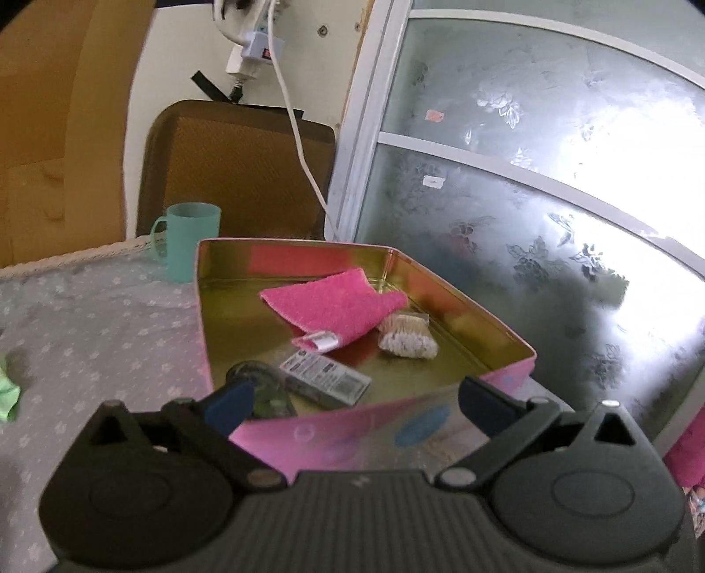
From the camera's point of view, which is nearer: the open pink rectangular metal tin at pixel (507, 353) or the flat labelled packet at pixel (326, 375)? The flat labelled packet.
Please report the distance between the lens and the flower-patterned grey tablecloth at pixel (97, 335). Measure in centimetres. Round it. 26 cm.
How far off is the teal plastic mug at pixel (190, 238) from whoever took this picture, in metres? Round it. 0.38 m.
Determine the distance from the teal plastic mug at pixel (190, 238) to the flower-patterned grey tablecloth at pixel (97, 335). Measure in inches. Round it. 7 in.
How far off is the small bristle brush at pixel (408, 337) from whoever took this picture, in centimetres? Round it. 36 cm.
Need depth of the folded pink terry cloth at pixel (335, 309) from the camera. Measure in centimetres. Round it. 40 cm.
